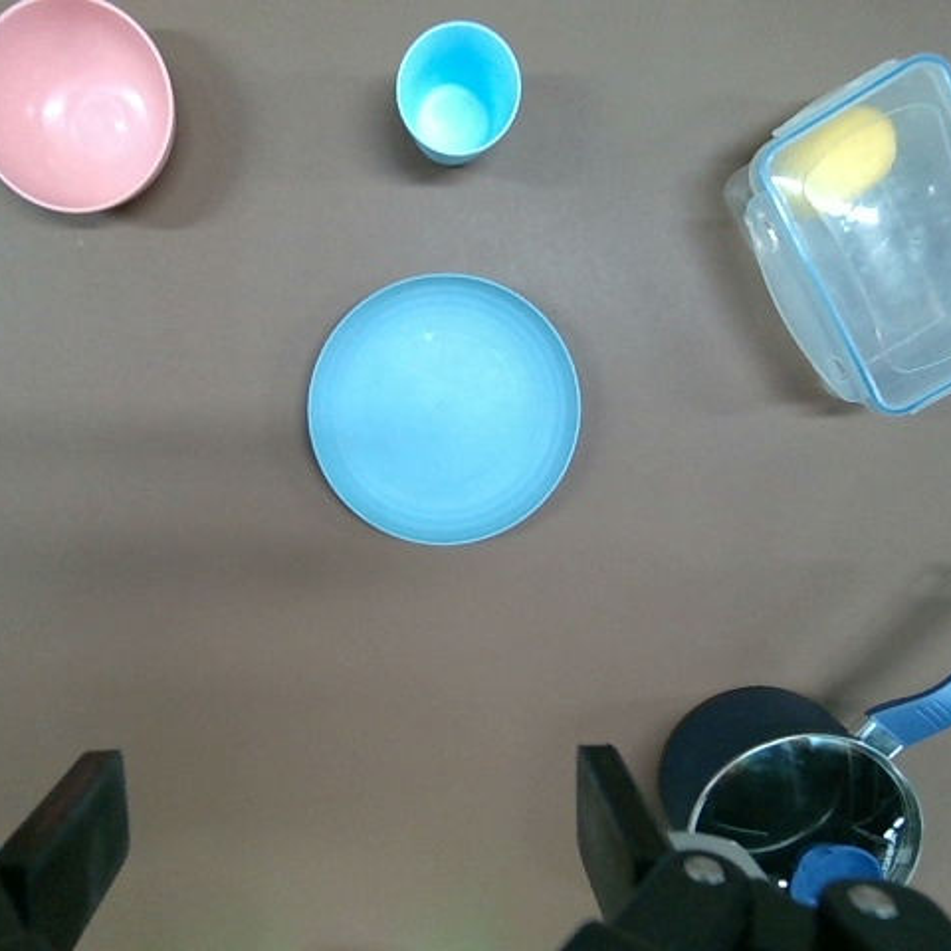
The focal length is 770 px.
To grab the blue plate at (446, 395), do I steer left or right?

right

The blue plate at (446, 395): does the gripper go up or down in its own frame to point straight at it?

up

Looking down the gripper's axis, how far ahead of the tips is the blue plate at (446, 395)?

0.428 meters

